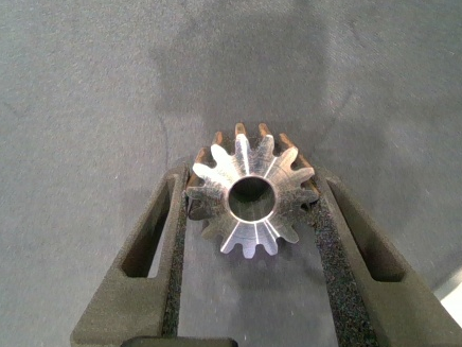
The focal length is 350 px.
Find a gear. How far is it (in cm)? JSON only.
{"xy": [251, 203], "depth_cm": 12.8}
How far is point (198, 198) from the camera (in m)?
0.12
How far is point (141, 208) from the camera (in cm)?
14.2
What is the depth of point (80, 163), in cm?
13.8
